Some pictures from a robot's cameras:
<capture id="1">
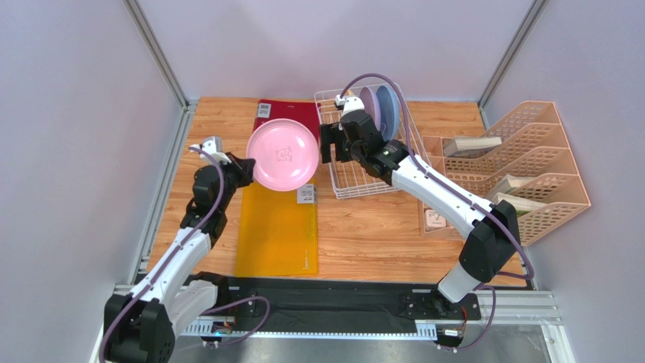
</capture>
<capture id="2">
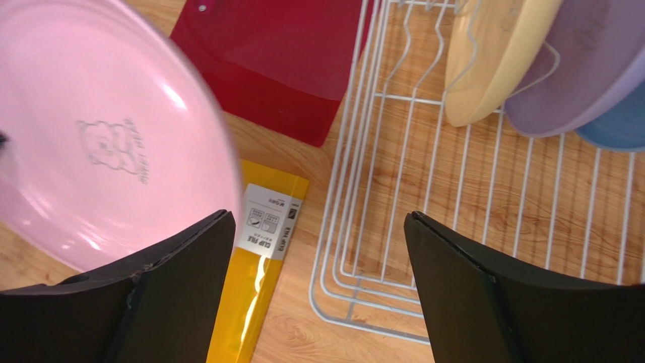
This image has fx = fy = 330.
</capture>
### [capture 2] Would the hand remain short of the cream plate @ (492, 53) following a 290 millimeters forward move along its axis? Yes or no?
no

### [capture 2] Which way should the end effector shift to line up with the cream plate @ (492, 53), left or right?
right

